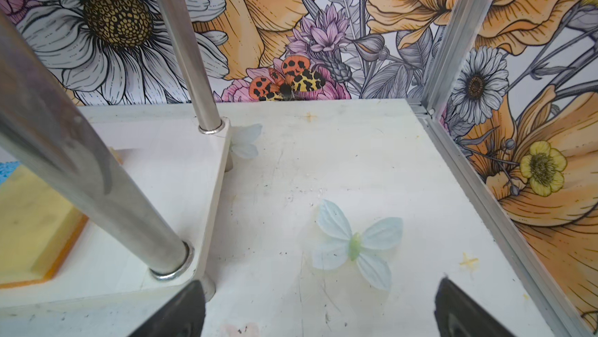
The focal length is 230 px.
Q: lateral offset of the small-looking yellow sponge from the end effector's fingertips.
A) left by 21 cm
B) right by 21 cm
A

How far past the fingertips, in the pointing direction, is the small-looking yellow sponge?
A) 8 cm
B) 5 cm
A

